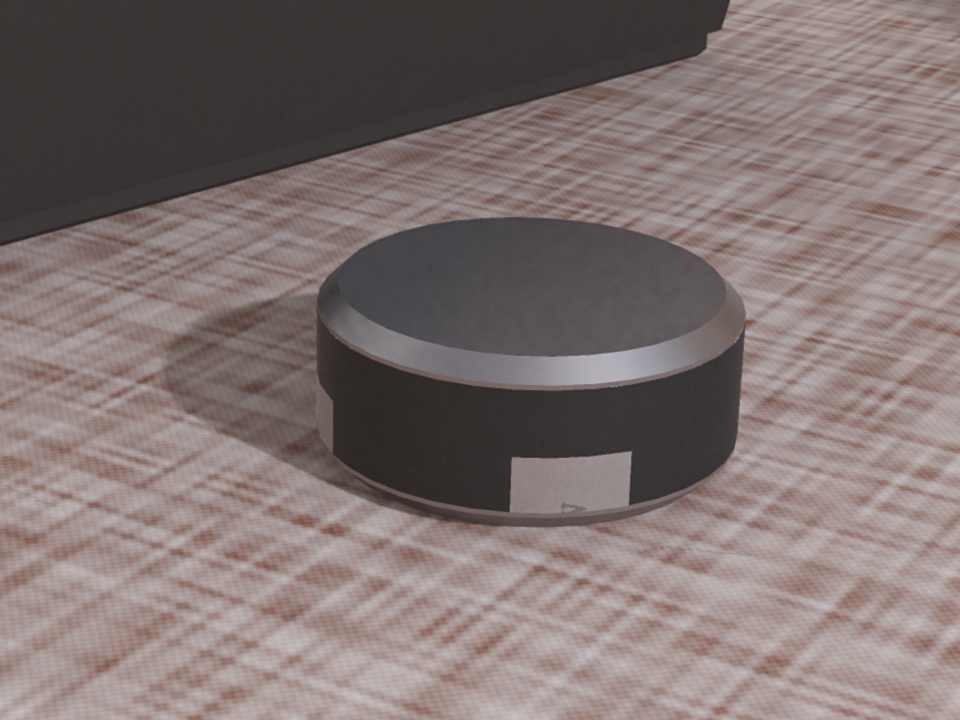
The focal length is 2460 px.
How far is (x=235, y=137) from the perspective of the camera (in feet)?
2.089

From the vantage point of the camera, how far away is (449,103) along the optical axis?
0.695 metres

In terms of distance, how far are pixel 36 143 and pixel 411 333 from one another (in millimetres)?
163

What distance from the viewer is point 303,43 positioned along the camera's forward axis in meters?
0.635

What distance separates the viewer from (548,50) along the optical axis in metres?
0.714

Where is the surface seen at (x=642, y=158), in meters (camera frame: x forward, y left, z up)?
(0.676, -0.045, 0.055)

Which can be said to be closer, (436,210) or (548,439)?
(548,439)

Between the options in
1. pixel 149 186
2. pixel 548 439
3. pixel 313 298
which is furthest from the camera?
pixel 149 186

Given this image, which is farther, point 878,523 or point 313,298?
point 313,298

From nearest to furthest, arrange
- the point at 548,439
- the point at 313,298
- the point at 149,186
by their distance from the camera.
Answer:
1. the point at 548,439
2. the point at 313,298
3. the point at 149,186

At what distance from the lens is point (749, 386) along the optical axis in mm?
531

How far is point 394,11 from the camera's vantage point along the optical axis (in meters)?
0.654

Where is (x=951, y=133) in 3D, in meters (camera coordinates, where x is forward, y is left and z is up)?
(0.705, -0.135, 0.065)

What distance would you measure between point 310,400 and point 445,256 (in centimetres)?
4.5

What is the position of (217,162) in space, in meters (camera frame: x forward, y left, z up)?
(0.637, 0.068, 0.051)

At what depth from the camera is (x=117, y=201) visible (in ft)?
2.029

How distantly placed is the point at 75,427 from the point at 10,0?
0.111 metres

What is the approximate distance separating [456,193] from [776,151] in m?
0.098

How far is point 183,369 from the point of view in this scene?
53.2 cm

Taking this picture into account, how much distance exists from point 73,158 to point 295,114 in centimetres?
7.3

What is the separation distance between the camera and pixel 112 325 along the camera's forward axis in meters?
0.554

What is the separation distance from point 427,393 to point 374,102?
227 millimetres
